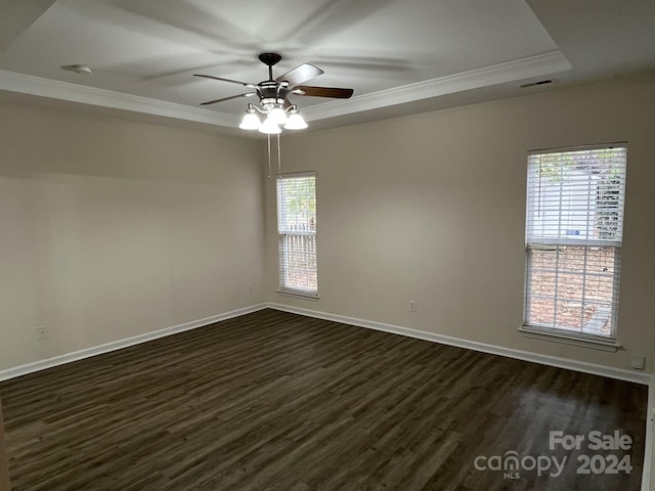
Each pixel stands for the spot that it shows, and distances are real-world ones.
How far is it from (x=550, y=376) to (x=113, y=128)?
17.3 feet

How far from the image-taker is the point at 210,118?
5.08 metres

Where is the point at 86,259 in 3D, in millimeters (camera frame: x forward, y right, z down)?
(4578, -2670, 153)

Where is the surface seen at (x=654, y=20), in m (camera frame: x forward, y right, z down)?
(2.40, 1.90, -1.30)

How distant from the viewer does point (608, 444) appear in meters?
2.77

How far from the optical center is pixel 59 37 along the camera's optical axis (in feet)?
9.34

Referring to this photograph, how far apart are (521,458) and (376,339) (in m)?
2.46

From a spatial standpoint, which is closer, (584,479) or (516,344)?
(584,479)

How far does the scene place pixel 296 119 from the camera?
3.27 m

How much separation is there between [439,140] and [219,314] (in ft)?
12.5

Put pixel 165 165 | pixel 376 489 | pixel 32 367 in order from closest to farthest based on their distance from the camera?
pixel 376 489 < pixel 32 367 < pixel 165 165

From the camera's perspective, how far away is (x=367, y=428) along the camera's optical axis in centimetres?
304

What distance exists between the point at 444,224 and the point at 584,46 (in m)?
2.24

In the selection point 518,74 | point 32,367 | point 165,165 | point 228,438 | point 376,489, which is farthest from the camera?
point 165,165

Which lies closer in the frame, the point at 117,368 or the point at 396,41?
the point at 396,41

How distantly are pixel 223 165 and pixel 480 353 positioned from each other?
4.16m

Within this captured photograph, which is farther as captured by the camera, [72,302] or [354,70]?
[72,302]

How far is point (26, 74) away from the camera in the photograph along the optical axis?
357 centimetres

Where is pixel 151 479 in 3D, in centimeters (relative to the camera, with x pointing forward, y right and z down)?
(251, -107, 142)

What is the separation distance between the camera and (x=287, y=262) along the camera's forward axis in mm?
6441

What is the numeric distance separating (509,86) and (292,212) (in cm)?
347

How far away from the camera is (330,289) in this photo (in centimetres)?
586

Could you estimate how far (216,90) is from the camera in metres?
4.18
